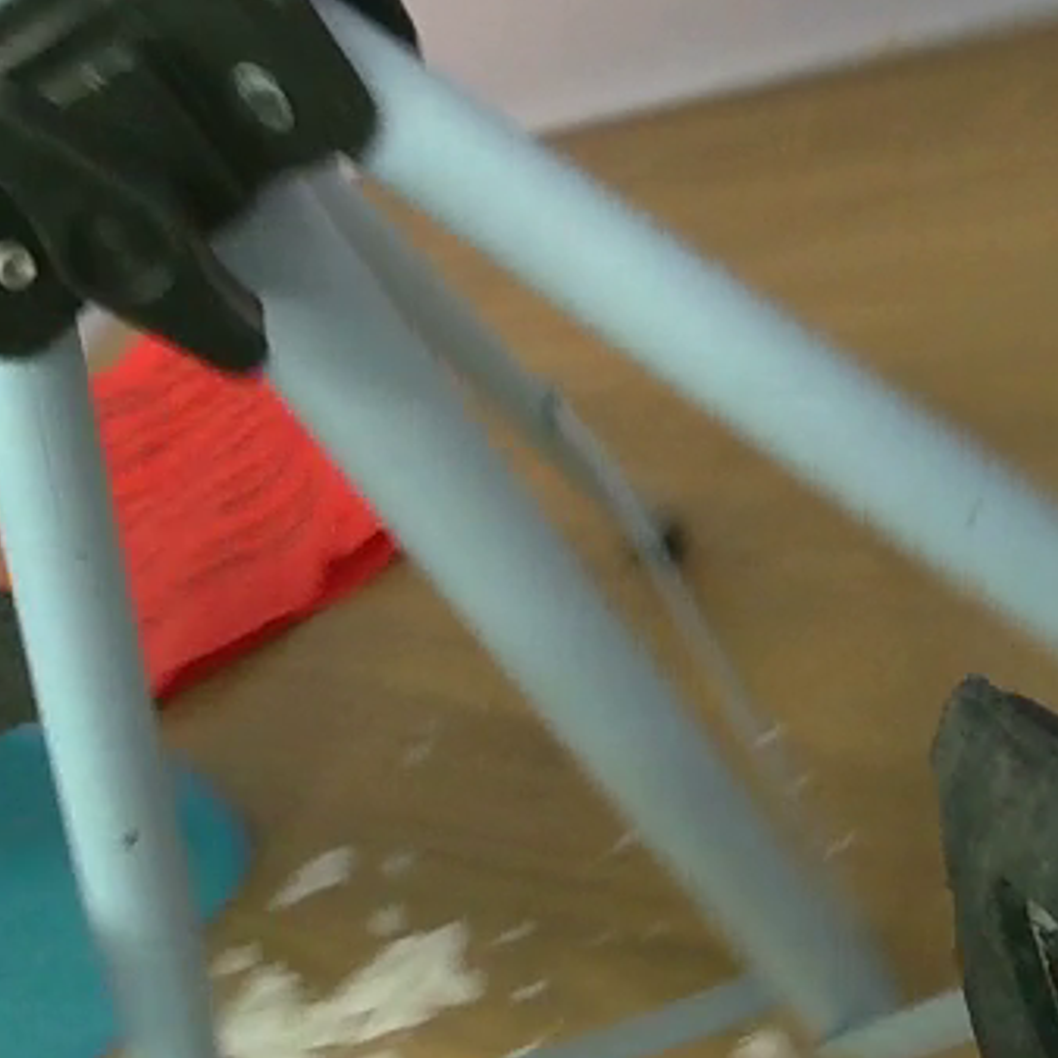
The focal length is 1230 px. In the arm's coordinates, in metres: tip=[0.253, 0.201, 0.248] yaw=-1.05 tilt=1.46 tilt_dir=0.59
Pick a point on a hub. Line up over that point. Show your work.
Hub: pixel (117, 117)
Where the gripper would land: below the image
Error right in the image: about -0.009 m
Error up in the image: about 0.052 m
Image right, in the arm's axes = (cos(yaw), sin(yaw)) = (cos(-1.05), sin(-1.05)) = (0.498, -0.867)
Image up, in the arm's axes = (-sin(yaw), cos(yaw)) = (0.867, 0.498)
Move = error right * image right + error up * image up = -0.009 * (0.498, -0.867) + 0.052 * (0.867, 0.498) = (0.041, 0.034) m
New position = tip + move = (0.253, 0.201) + (0.041, 0.034) = (0.294, 0.235) m
Length of the move = sqrt(0.041^2 + 0.034^2) = 0.053 m
Lined up before moving (within 0.02 m)? 0.053 >= 0.02, so no
